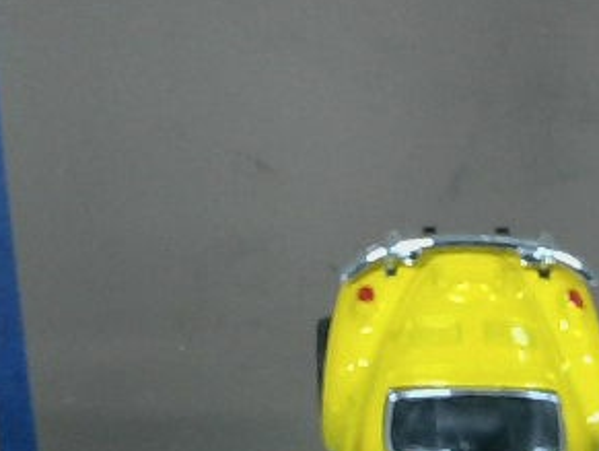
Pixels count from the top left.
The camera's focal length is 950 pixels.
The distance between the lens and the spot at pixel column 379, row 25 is twenty-three centimetres.
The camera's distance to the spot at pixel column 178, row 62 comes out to twenty-three centimetres.
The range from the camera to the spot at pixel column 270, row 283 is twenty-five centimetres.
